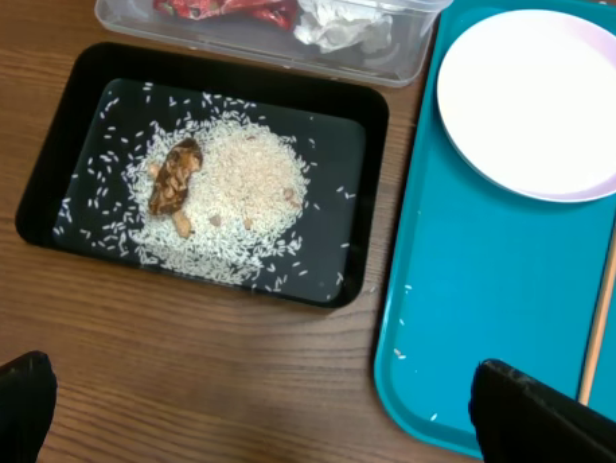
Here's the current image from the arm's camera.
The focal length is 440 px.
> Would the tool's pointing direction hit within 40 mm of the small brown food scrap seen at column 184, row 159? Reply YES or NO.
NO.
> I want to touch the white plate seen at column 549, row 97. How should I move, in my own frame? Reply in plain English.
253 mm right, 2 mm up and 326 mm forward.
> How far to go forward till I'm level with the small brown food scrap seen at column 184, row 159? Reply in plain English.
282 mm ahead.
